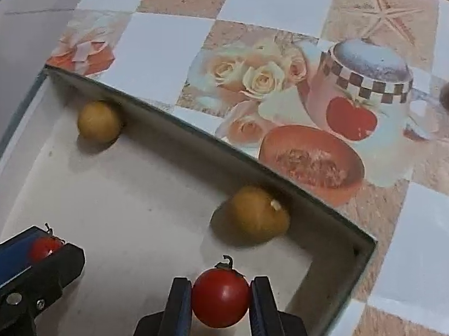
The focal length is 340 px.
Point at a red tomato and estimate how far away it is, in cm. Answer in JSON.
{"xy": [222, 293], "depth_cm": 11.3}
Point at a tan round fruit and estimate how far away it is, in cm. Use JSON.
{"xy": [100, 121], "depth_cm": 17.2}
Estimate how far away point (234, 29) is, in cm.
18.5
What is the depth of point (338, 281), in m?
0.147
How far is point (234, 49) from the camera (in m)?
0.183
